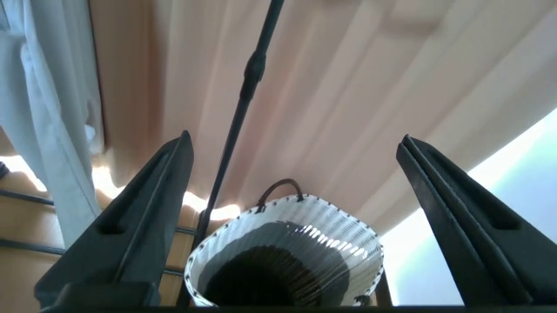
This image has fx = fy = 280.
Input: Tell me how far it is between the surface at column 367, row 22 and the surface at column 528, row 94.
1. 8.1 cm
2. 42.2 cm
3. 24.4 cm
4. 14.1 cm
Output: 2. 42.2 cm
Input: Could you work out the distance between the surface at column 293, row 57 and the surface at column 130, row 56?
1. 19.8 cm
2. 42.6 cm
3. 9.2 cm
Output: 2. 42.6 cm
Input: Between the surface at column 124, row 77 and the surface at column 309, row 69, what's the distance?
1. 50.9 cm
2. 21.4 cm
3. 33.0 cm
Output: 1. 50.9 cm
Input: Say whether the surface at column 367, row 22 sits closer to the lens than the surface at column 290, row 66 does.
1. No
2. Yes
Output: 2. Yes
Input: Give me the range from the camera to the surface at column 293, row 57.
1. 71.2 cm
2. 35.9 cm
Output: 1. 71.2 cm
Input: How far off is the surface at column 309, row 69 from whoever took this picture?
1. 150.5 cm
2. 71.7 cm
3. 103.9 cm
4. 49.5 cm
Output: 2. 71.7 cm
